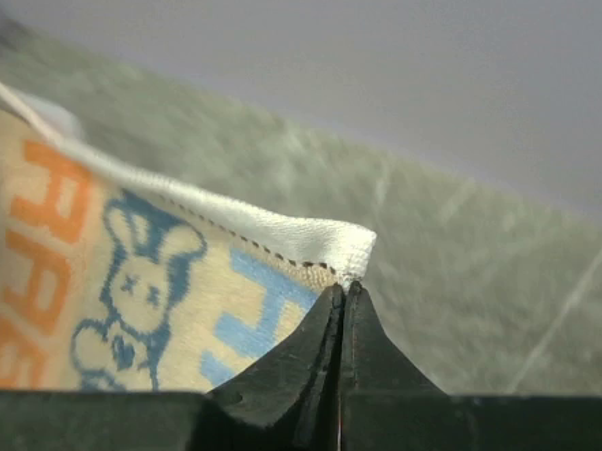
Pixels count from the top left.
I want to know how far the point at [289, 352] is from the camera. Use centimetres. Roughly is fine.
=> I'd estimate 10 cm.
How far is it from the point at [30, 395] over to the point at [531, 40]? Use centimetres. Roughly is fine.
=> Looks like 43 cm.
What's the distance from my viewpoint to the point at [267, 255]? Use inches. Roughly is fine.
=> The depth is 7 in.
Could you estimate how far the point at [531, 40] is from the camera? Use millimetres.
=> Roughly 388 mm from the viewpoint.
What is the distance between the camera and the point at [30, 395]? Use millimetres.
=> I'd say 36 mm.
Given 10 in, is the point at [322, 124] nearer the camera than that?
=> No.
